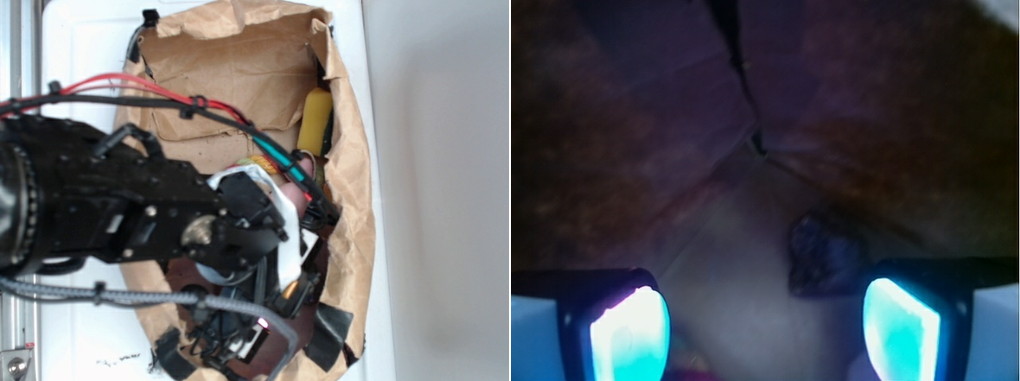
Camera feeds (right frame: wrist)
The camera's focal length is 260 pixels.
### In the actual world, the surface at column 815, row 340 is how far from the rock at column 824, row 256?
About 29 mm

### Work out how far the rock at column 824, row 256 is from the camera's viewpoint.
About 97 mm

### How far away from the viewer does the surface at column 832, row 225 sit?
About 99 mm

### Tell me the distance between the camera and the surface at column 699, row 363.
About 86 mm

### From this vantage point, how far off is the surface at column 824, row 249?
About 98 mm

